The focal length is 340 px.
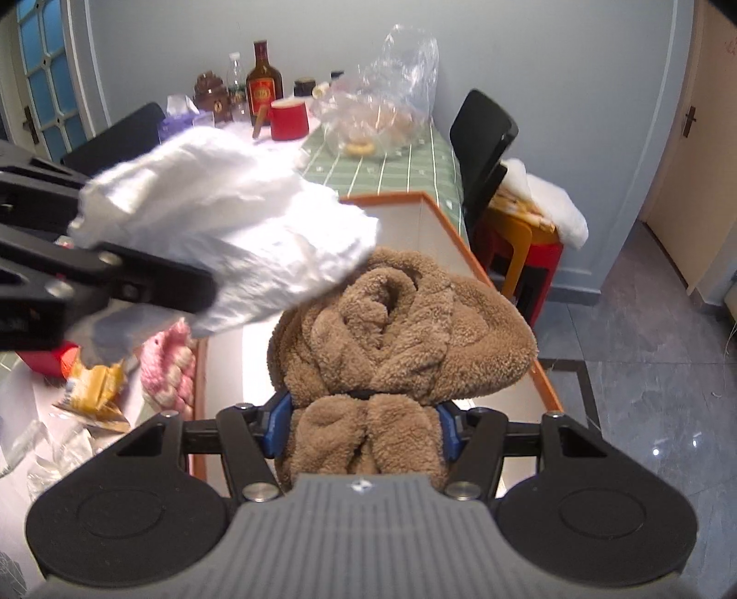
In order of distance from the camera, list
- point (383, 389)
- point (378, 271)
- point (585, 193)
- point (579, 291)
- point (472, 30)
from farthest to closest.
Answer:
point (579, 291), point (585, 193), point (472, 30), point (378, 271), point (383, 389)

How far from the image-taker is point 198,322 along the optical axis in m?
0.13

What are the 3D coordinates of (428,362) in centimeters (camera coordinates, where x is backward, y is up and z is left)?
(-11.7, -1.8, -2.3)

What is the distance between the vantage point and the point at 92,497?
0.04 m

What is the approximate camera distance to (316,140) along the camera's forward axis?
2.430 feet

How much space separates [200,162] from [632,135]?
1.34 m

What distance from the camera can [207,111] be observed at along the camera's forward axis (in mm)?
860

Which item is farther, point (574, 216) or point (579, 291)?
point (579, 291)

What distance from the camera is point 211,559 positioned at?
1.49 inches

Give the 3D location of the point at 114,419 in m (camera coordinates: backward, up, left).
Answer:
(-0.268, -0.108, 0.249)

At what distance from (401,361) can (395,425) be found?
2.3 cm

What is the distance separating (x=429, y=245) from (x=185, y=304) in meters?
0.28

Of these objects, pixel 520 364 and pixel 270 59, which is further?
pixel 270 59

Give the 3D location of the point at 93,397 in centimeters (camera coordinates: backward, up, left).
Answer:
(-25.0, -8.3, 25.8)

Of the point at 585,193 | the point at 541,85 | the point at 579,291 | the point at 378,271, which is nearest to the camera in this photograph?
the point at 378,271

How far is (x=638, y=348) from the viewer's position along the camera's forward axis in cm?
122.3

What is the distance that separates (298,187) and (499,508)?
0.14 metres

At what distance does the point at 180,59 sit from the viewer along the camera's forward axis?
0.80 meters

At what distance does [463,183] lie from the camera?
2.044 ft

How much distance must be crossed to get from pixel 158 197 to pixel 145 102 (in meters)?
1.32

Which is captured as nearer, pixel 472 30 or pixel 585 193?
pixel 472 30

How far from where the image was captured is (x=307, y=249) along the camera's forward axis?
0.14 meters

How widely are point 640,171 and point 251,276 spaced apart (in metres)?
1.41
